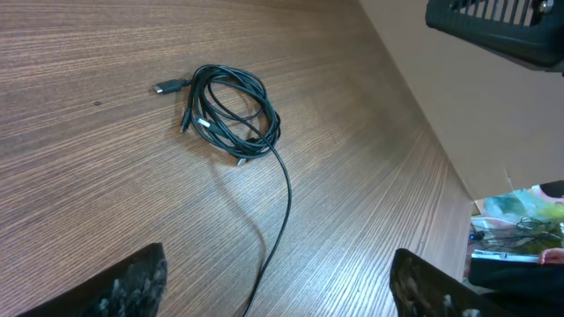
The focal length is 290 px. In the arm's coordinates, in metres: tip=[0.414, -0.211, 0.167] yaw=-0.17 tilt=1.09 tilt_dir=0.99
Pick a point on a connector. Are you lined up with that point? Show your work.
Connector: at (171, 86)
Spot straight below the gripper: (139, 287)
Offset right in the picture: about -0.015 m, after correcting for the viewing angle (in raw pixels, the point is right of the landing spot)
Offset up in the picture: about 0.192 m
Picture right, in the arm's axes = (cos(yaw), sin(yaw)) = (cos(-0.17), sin(-0.17)) = (0.986, -0.169)
Picture up, in the arm's axes = (-sin(yaw), cos(yaw)) = (0.169, 0.986)
Move = offset right * picture right + offset up * picture up = -0.015 * (0.986, -0.169) + 0.192 * (0.169, 0.986) = (0.018, 0.192) m
Goal = tip + move = (0.414, -0.211) + (0.018, 0.192) = (0.432, -0.019) m
Distance to move = sqrt(0.018^2 + 0.192^2) = 0.193 m
Lined up (within 0.02 m)? 0.193 >= 0.02, so no
